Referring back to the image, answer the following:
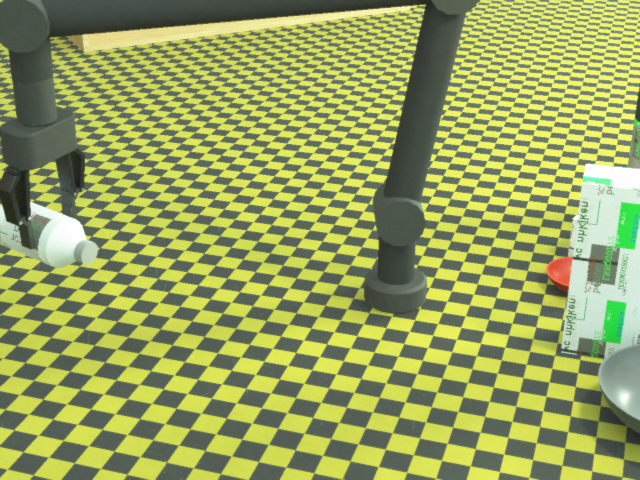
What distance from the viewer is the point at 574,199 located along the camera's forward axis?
5.630ft

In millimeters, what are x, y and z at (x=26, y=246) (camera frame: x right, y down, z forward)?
(-373, 8, 1337)

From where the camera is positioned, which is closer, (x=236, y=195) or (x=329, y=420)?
(x=329, y=420)

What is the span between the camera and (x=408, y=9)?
2829 mm

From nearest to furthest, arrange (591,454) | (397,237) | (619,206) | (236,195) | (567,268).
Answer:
(591,454)
(619,206)
(397,237)
(567,268)
(236,195)

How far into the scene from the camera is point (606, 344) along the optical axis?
127.6 cm

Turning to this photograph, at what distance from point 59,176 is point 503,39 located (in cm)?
150.1

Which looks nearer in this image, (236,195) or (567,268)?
(567,268)

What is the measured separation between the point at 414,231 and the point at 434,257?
0.666 feet

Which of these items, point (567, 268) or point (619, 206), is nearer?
point (619, 206)

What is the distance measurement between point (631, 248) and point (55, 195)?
943 millimetres

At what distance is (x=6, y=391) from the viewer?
1.219m

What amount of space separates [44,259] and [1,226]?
0.255 feet

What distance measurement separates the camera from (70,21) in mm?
1201

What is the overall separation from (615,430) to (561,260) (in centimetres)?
36.4

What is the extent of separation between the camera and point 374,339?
132.5 cm

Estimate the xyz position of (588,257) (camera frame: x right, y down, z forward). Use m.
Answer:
(0.315, 0.021, 1.235)

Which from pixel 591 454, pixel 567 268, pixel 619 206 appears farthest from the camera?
pixel 567 268

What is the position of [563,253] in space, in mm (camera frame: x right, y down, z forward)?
(357, 20, 1542)

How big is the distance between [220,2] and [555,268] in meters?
0.602

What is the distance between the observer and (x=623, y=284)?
123.6cm

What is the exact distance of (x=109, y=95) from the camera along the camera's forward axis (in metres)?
2.177

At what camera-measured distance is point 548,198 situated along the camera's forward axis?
5.640 ft
